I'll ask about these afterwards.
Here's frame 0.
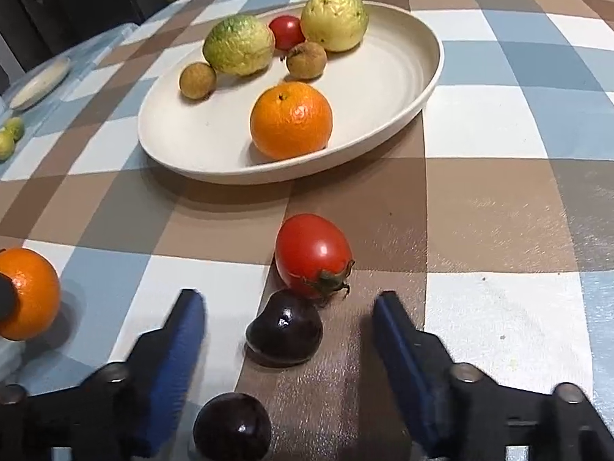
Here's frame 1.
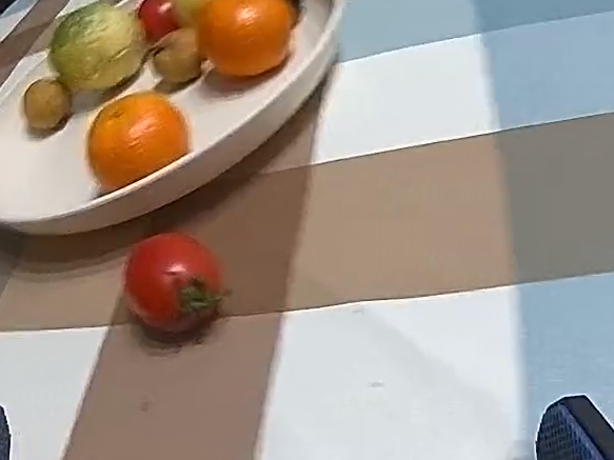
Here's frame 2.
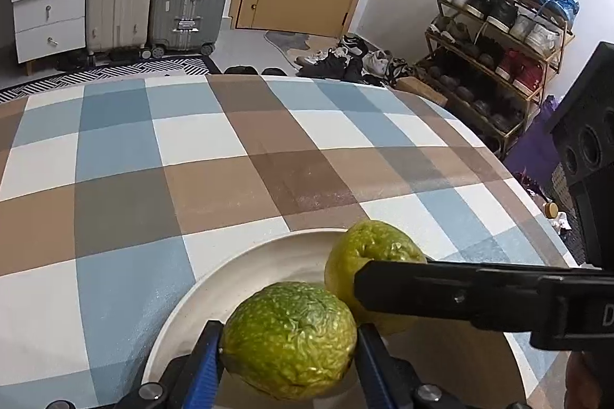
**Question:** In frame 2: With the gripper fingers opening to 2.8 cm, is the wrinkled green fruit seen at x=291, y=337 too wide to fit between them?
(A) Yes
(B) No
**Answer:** A

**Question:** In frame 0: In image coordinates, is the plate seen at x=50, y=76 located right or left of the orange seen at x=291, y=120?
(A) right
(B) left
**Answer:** B

